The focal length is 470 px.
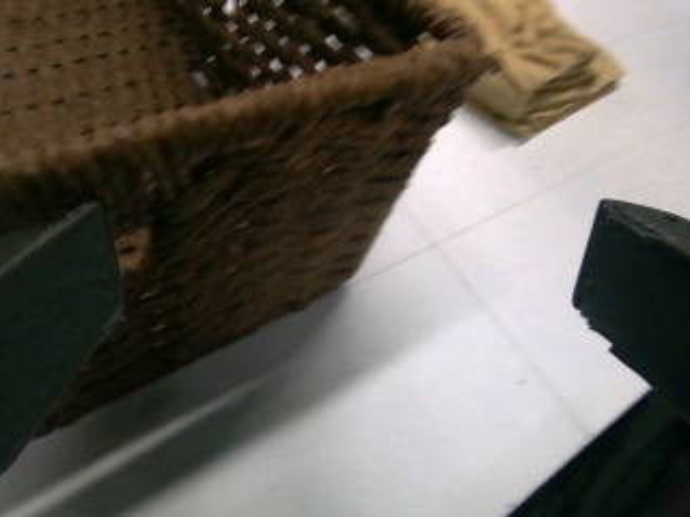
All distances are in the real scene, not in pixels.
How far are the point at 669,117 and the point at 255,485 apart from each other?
36.9 centimetres

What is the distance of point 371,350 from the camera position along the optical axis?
0.628 ft

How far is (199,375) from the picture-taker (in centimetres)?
16.9

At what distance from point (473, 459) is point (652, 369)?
0.11 meters

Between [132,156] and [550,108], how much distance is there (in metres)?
0.29

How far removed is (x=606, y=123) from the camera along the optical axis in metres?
0.32

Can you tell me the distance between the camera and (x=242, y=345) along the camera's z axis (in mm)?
179

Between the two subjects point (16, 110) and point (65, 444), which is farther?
point (16, 110)

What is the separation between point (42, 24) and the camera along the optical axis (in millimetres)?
243

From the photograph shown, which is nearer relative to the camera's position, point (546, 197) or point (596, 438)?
point (596, 438)

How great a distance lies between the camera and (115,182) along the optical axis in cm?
7.8

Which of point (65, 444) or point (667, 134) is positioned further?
point (667, 134)

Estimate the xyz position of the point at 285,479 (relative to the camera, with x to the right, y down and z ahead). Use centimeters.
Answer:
(-2.0, 7.5, 15.7)

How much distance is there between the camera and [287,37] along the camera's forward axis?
7.16 inches

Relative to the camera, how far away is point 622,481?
19.4cm

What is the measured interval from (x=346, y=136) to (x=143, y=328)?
0.08 meters

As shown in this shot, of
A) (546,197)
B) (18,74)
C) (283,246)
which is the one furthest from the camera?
(546,197)

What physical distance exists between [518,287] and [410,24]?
141 millimetres

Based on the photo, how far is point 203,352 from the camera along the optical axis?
0.556 ft

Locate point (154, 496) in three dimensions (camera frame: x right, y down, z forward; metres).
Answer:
(-0.061, 0.076, 0.145)

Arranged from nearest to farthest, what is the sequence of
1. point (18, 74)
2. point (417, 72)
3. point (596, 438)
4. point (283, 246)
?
point (417, 72), point (283, 246), point (596, 438), point (18, 74)

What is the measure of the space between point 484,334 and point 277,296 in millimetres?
96

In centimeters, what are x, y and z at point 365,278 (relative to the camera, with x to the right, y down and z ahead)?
(0.9, 0.9, 20.9)
